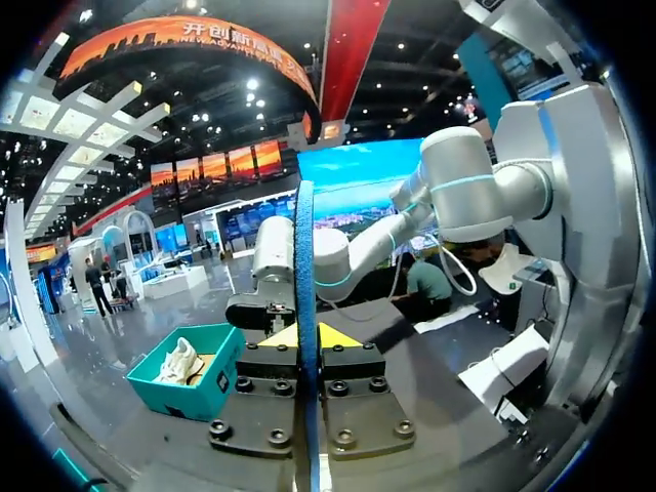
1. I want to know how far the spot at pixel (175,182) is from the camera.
about 20.2 feet
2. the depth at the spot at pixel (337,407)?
about 0.2 feet
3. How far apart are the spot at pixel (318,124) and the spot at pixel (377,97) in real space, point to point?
about 7.3 feet
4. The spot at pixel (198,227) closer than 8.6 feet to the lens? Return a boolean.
false
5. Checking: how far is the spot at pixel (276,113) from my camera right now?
about 19.0 feet
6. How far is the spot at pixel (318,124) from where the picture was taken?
about 19.2 feet
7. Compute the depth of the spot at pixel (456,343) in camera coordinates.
about 4.5 feet
